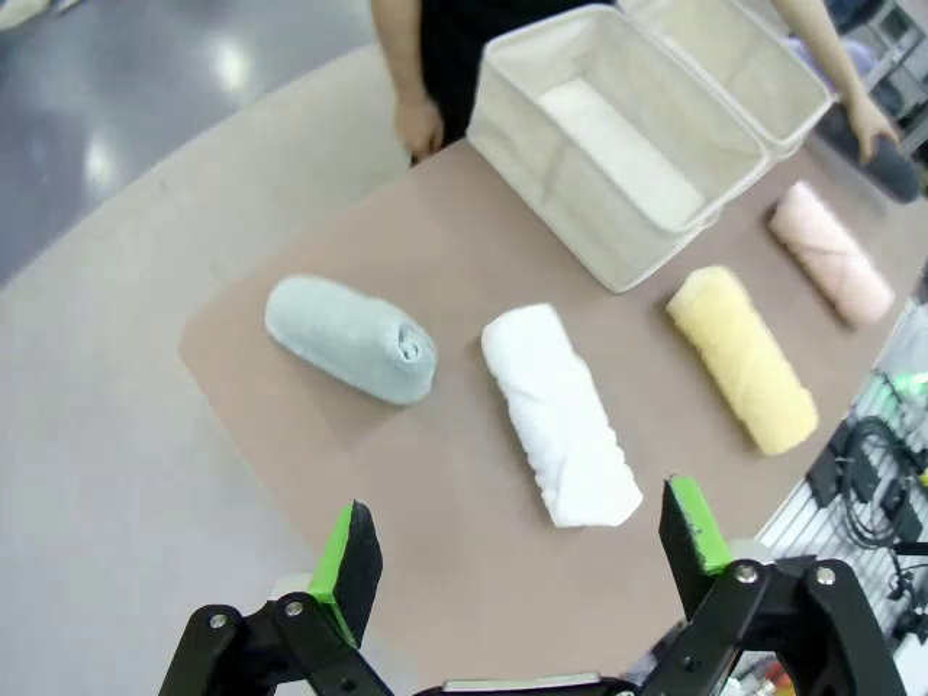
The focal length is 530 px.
Q1. Is the white towel at column 572, row 448 less than 5 inches wide from edge to edge? Format: JSON
A1. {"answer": true}

Q2. What displacement of the white towel at column 572, row 448, in camera-frame left/right, up/down and forward/back, would make it coincide with the yellow roll at column 714, row 312? Use inches. Positive means right and down and forward. Format: JSON
A2. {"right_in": 6.6, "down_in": -5.0, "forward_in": 2.2}

